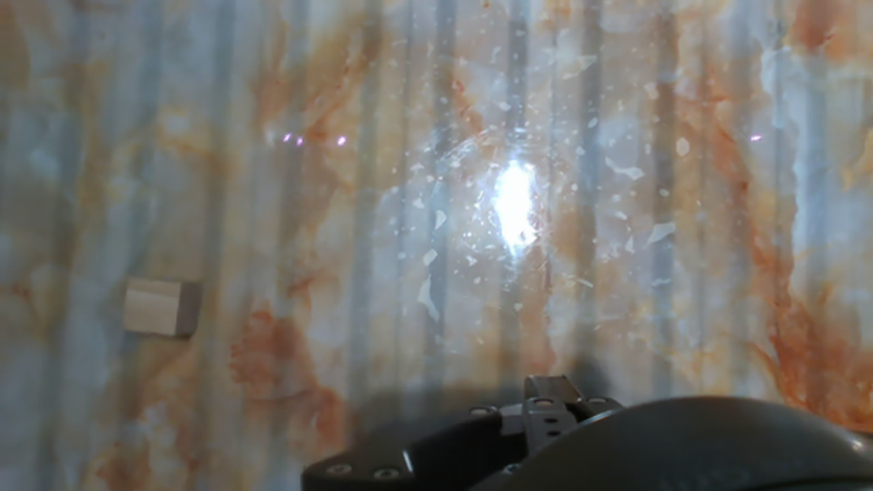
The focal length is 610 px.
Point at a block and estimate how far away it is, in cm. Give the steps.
Pixel: (161, 302)
Opposite edges: (160, 334), (164, 281)
Apparent size = √((164 − 160)² + (334 − 281)²) = 53 px
True size ≈ 2.9 cm
Depth = focal length × true size ÷ apparent size = 610 × 2.9 ÷ 53 = 33.4 cm
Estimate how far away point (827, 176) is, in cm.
37.3
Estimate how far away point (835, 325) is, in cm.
36.8
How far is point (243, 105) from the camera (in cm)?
37.9
